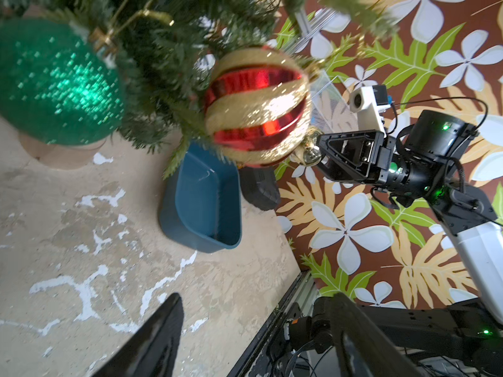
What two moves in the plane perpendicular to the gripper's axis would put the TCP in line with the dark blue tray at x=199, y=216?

It's 12.6 cm to the left and 17.2 cm down in the gripper's frame.

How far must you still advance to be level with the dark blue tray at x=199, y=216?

It's 31.7 cm.

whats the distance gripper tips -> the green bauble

The fingertips are 13.0 cm from the green bauble.

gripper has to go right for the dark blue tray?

nope

